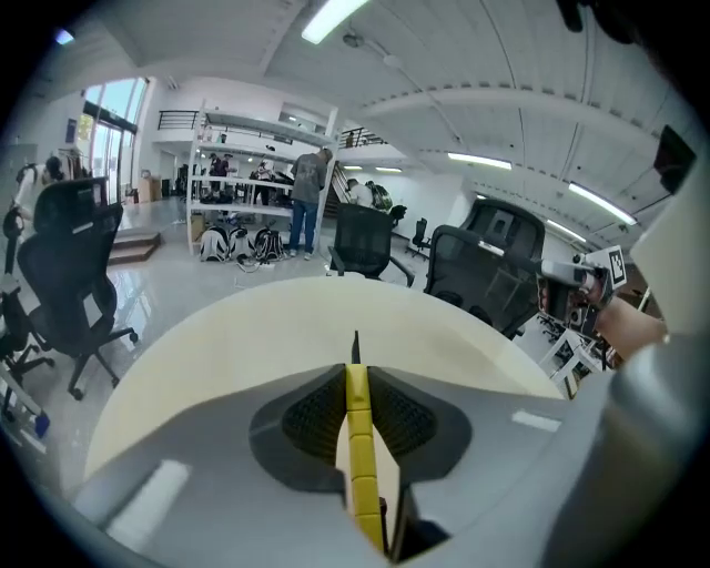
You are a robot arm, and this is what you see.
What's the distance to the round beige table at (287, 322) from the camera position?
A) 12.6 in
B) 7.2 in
A
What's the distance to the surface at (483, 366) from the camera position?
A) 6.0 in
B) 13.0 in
B
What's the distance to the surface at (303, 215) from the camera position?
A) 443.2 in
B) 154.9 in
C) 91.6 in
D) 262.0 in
C
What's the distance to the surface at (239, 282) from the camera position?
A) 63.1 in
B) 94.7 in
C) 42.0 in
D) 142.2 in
A
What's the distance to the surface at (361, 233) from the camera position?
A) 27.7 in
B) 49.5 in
B
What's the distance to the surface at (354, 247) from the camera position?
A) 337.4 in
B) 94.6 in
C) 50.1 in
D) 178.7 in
C
